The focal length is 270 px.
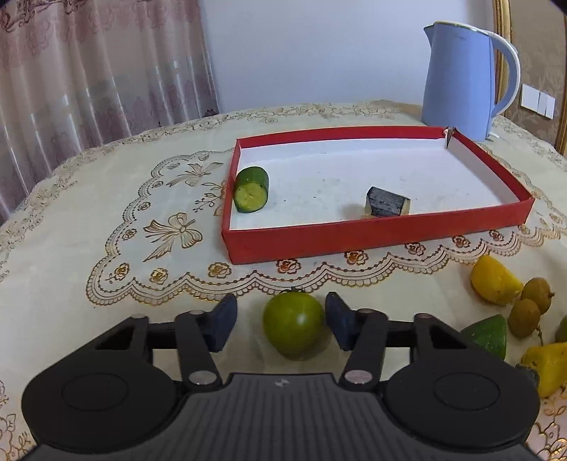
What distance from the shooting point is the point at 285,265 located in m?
0.199

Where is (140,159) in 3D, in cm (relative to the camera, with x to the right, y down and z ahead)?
(-24.8, -13.5, 40.6)

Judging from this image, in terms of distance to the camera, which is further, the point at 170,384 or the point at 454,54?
the point at 454,54

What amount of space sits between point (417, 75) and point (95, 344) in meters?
1.341

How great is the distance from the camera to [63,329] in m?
0.155

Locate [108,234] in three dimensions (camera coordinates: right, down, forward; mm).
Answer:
(-191, -1, 249)

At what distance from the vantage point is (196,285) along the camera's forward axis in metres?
0.187

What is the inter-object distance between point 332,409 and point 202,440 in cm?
2.9

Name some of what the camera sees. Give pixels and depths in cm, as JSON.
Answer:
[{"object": "red tray", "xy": [354, 237], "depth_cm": 18.8}, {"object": "round green fruit", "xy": [293, 323], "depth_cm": 13.3}, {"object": "blue kettle", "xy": [461, 76], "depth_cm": 32.8}]

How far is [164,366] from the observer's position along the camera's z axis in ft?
0.447

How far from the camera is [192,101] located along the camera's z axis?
1.106 m

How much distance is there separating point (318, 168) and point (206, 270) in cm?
18.0

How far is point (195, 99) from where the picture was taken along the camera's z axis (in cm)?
112.1

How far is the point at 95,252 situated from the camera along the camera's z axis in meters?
0.227

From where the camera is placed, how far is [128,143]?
49.8 centimetres

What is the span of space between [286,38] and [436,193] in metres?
1.068

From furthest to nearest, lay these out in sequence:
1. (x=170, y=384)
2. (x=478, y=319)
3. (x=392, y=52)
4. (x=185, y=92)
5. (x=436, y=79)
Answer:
(x=185, y=92) > (x=392, y=52) > (x=436, y=79) > (x=478, y=319) > (x=170, y=384)

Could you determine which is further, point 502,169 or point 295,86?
point 295,86
